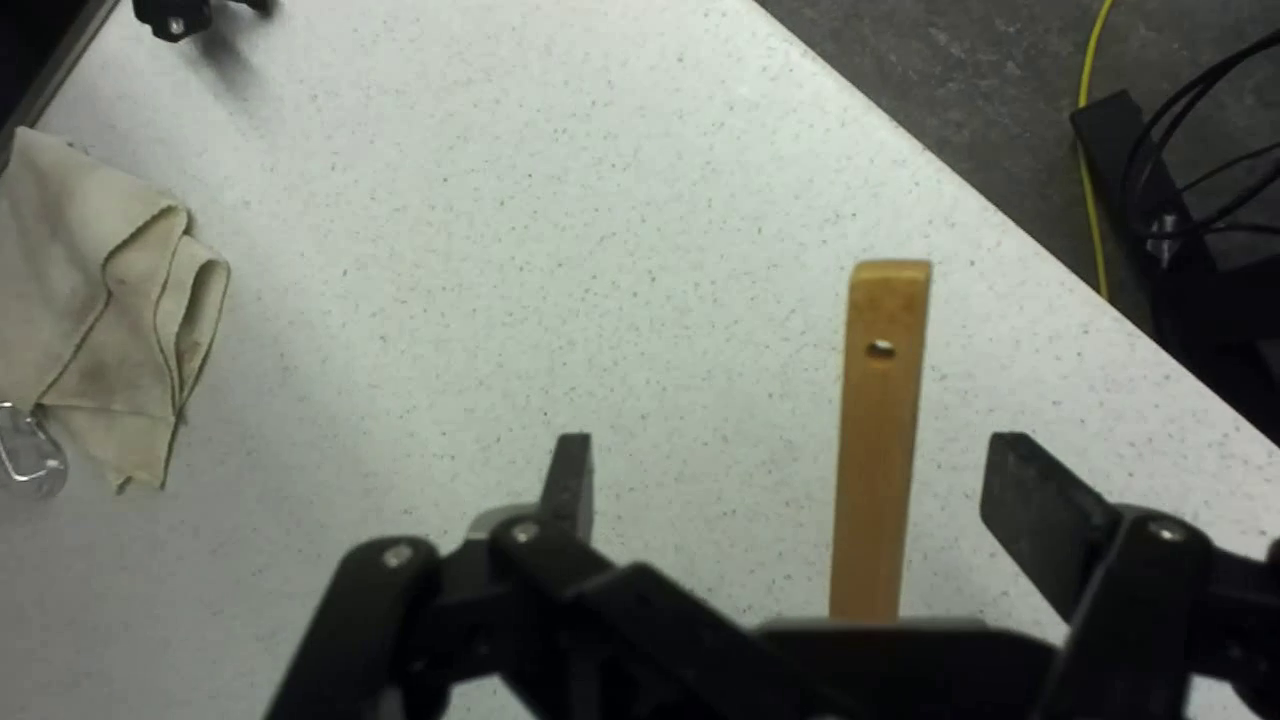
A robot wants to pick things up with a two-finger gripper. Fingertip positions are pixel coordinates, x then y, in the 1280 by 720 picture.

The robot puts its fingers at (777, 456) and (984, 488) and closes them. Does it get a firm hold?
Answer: Yes

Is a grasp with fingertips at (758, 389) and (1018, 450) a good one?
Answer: Yes

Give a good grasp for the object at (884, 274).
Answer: [[787, 445], [975, 468]]

